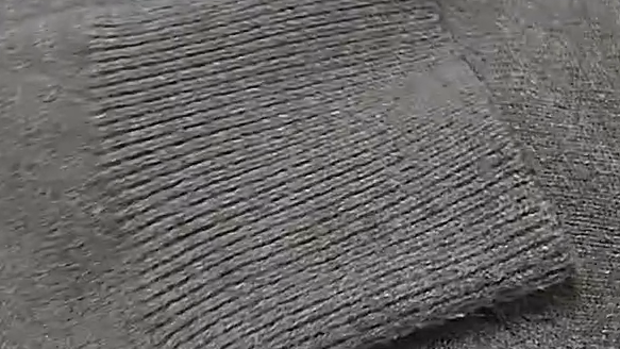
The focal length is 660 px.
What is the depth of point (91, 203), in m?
0.124
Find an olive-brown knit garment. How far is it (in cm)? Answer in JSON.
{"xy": [382, 142], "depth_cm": 12.7}
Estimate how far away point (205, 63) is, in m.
0.132
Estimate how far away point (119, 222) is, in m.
0.123
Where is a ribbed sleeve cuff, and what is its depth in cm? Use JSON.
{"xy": [317, 189], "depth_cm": 12.4}
